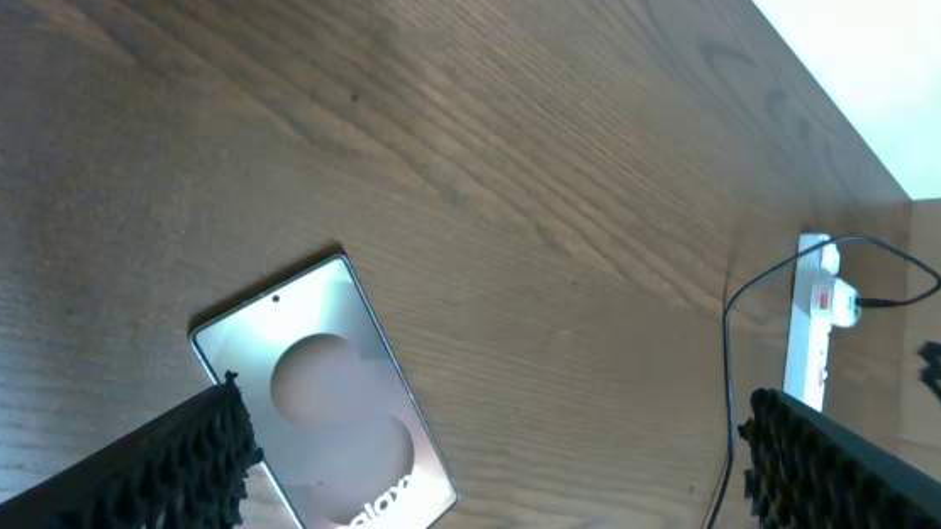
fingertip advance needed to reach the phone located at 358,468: 13 centimetres
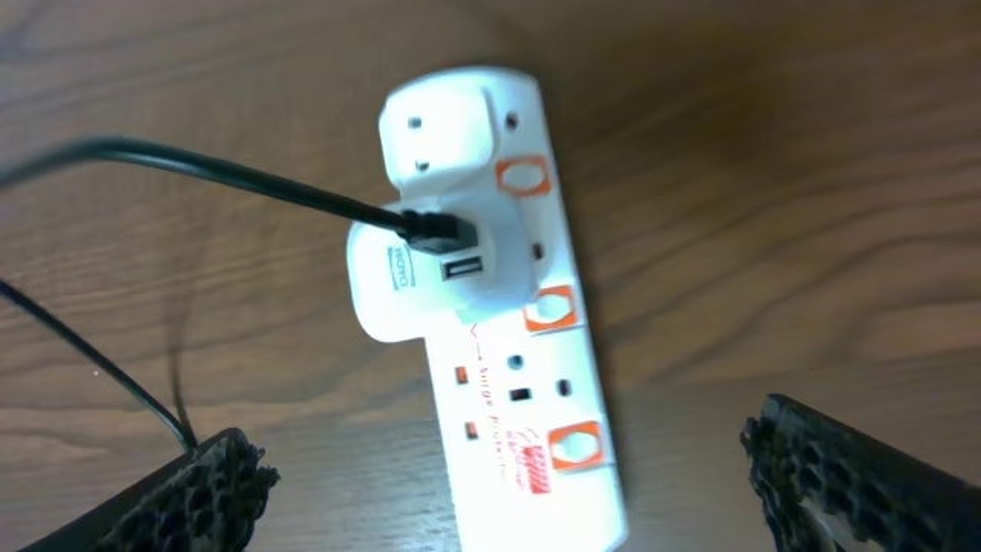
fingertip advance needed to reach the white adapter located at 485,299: 8 centimetres
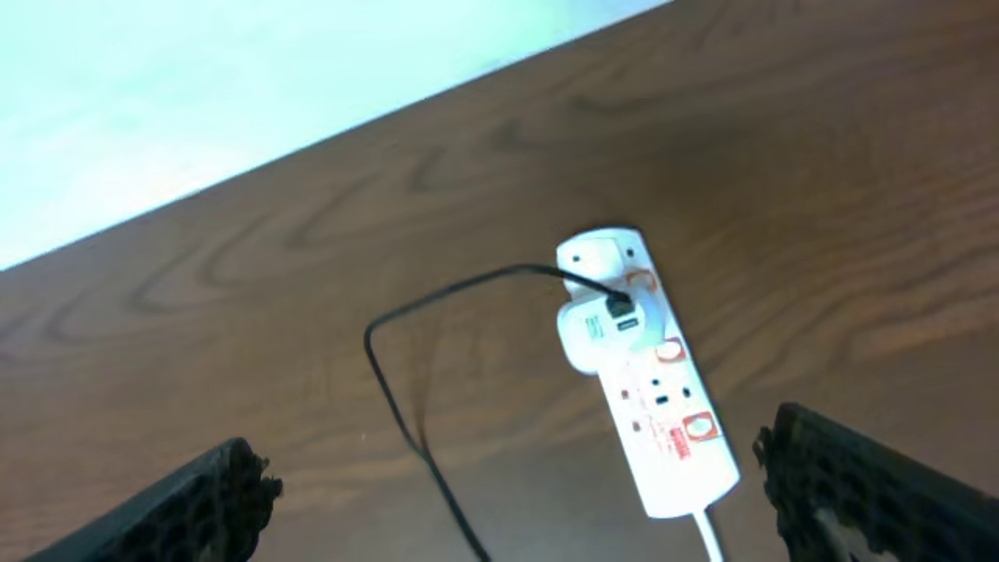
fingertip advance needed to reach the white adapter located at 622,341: 21 centimetres
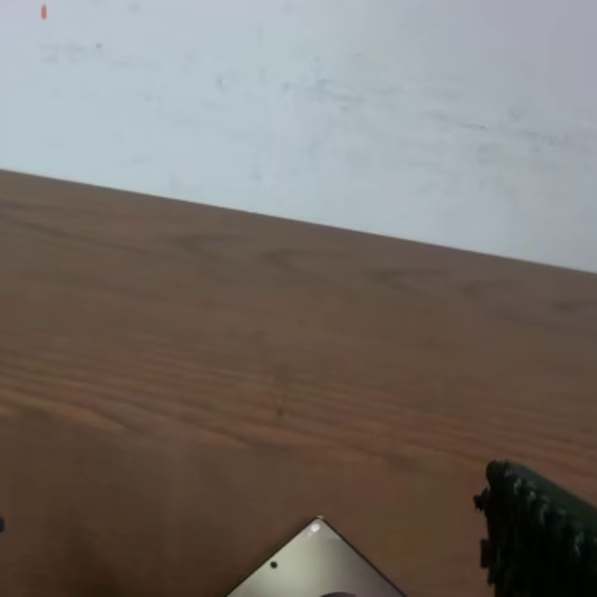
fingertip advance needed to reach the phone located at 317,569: 10 centimetres
